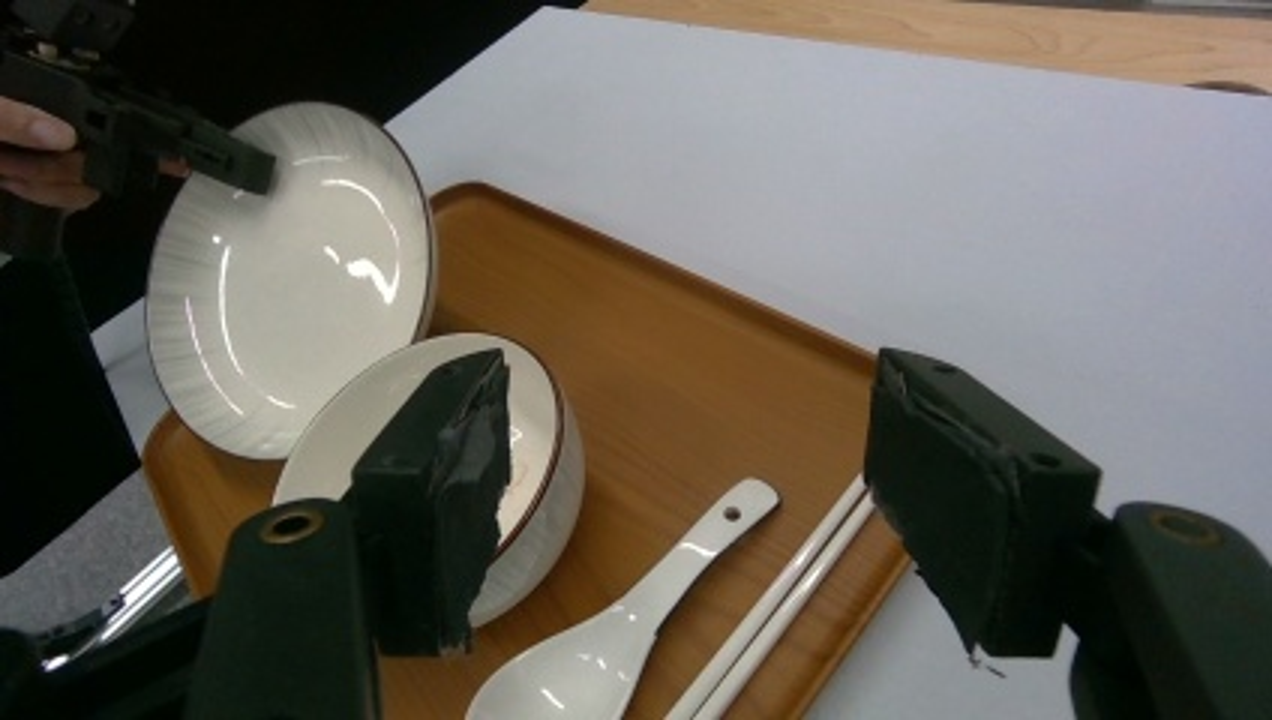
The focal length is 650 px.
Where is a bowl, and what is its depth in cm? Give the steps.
Location: (289, 289)
Edge pixels: (161, 382), (405, 161)
Size in the image = √((405 − 161)² + (382 − 161)²) = 329 px
Physical size ≈ 17.7 cm
Depth = focal length × physical size ÷ size in the image = 650 × 17.7 ÷ 329 = 35.0 cm
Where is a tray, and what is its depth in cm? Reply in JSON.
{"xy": [718, 397], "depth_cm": 28.5}
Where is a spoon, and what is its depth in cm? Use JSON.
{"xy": [571, 679], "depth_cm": 21.6}
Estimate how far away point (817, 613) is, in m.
0.217
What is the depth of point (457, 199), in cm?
45.4
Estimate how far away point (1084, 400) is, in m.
0.239
